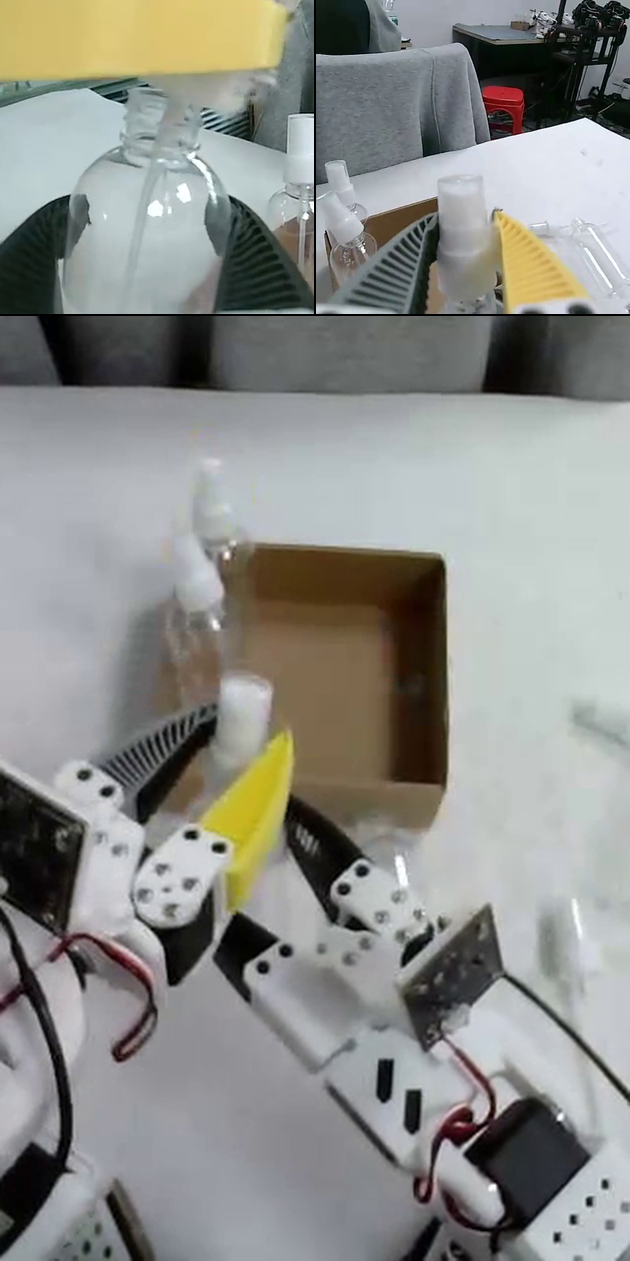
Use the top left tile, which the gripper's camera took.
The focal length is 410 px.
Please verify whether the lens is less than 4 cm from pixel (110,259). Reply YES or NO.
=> NO
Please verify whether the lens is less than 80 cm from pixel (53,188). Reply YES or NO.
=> YES
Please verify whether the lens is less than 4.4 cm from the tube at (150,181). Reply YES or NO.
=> NO
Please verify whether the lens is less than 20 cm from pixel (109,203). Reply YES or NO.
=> YES
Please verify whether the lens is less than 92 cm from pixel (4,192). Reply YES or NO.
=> YES
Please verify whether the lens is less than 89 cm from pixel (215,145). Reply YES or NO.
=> YES
